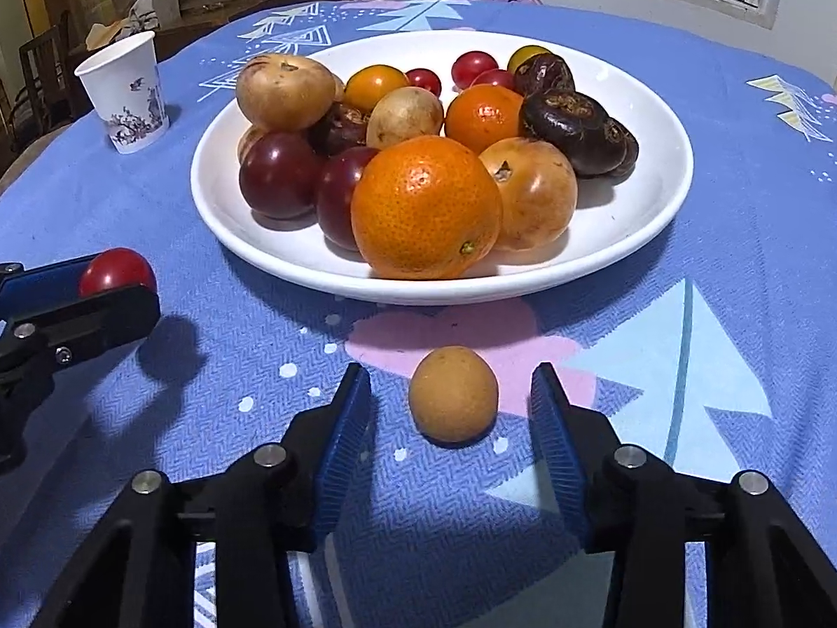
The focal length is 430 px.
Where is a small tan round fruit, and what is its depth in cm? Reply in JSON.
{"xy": [454, 393], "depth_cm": 11.7}
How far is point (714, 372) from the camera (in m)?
0.141
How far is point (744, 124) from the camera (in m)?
0.278
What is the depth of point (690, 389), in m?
0.137
